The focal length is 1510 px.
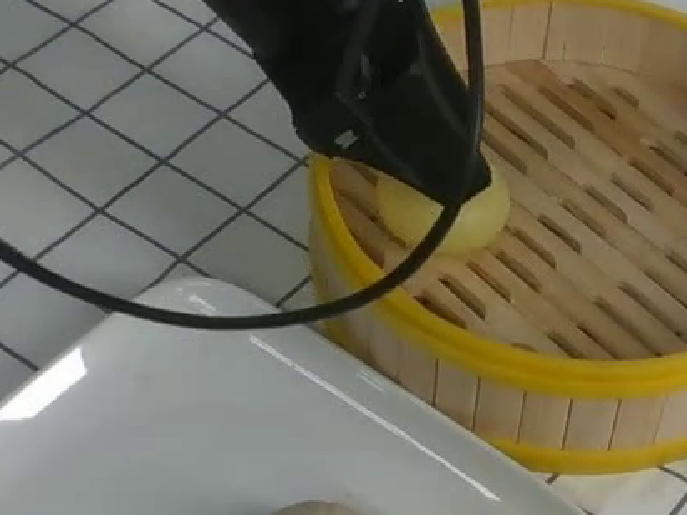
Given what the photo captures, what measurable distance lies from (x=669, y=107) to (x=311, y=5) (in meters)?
0.222

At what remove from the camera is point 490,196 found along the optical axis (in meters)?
0.642

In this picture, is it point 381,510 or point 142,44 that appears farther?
point 142,44

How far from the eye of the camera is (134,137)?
73.9 cm

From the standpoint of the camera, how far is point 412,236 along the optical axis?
639 millimetres

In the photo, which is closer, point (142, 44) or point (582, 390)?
point (582, 390)

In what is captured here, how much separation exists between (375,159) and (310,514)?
137 mm

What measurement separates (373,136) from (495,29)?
164 millimetres

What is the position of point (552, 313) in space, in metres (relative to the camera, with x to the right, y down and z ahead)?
(0.086, 0.023, 0.621)

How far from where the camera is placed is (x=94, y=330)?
628 mm

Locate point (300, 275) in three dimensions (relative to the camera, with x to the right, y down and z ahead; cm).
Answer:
(-1.9, 0.8, 67.8)

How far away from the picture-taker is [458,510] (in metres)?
0.581

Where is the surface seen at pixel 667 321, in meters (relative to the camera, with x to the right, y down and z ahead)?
(0.133, 0.026, 0.616)

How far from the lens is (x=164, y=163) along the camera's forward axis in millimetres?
728

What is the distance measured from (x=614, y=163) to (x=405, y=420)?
0.163 metres

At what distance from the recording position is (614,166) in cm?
67.7

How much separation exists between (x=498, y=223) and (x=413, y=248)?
0.124ft

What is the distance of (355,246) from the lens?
0.600m

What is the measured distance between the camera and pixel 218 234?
69.6 centimetres
